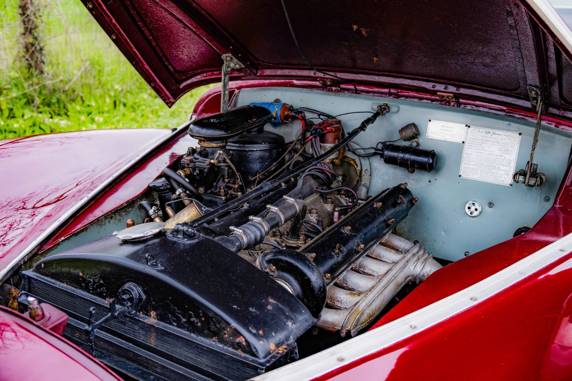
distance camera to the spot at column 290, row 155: 1.70 metres
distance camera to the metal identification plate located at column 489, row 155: 1.51 metres
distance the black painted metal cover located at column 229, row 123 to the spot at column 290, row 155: 0.25 metres
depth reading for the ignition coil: 1.56 metres
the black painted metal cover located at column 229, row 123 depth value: 1.50 metres
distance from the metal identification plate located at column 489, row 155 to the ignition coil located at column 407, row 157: 0.19 metres
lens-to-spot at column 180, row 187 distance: 1.54 metres
